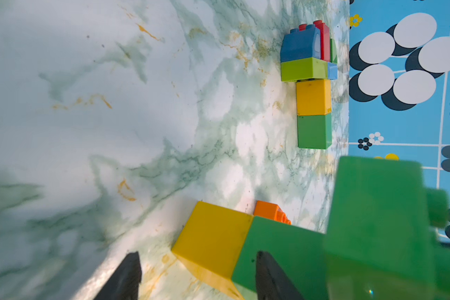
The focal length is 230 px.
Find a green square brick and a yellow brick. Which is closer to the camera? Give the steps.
Green square brick: at (314, 126), depth ≈ 28.0 cm
Yellow brick: at (211, 239), depth ≈ 12.3 cm
Comparison: 12.3 < 28.0
Closer: yellow brick
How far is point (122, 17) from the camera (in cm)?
10.6
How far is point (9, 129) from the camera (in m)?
0.075
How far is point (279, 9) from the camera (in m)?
0.243
